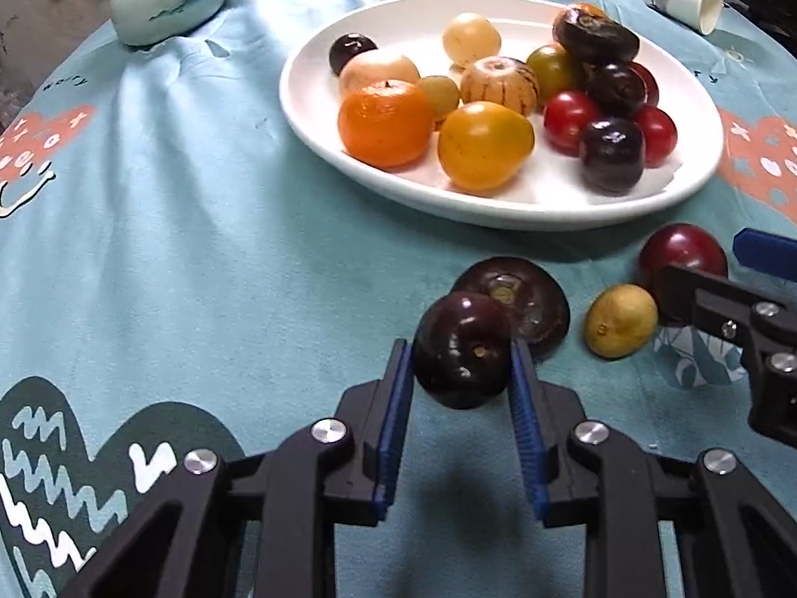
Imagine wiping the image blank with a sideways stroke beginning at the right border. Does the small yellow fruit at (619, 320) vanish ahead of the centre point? yes
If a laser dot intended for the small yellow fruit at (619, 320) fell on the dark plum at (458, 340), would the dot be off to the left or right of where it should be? left
